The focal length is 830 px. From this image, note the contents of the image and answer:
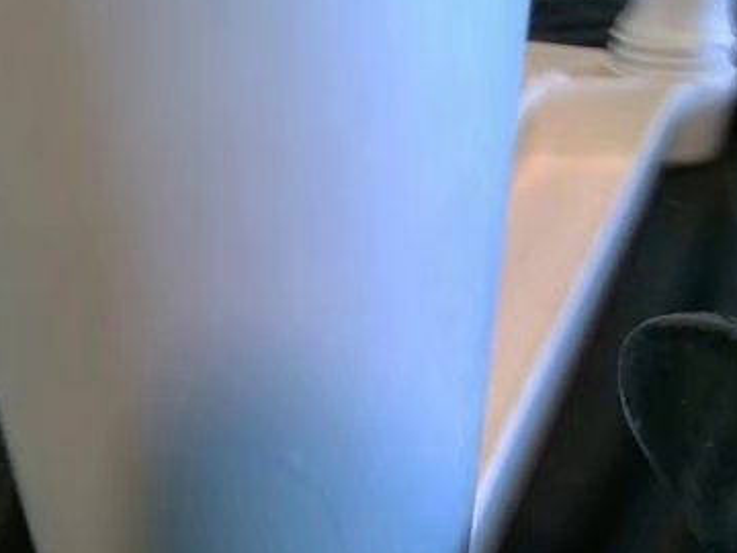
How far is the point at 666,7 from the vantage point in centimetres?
32.3

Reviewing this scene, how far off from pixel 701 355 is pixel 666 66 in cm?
27.0

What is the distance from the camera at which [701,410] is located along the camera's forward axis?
0.083m

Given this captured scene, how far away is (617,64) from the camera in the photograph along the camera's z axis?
1.114 feet

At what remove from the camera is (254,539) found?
56 mm

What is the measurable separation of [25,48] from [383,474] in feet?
0.118

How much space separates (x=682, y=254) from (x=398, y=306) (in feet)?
0.773

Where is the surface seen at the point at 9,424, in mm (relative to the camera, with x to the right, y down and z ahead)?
(-27, 11, 61)

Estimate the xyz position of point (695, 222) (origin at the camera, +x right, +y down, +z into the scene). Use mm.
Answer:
(112, -19, 292)

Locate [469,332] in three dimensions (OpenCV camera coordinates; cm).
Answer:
(0.7, 0.4, 6.2)

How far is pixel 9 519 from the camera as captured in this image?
62 millimetres

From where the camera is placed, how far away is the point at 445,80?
0.053 meters

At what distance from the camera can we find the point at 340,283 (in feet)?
0.171

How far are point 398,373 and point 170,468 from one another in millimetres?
16

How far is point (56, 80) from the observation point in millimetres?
49

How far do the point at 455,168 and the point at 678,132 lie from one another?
0.977 feet

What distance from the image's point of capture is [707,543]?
8.2cm
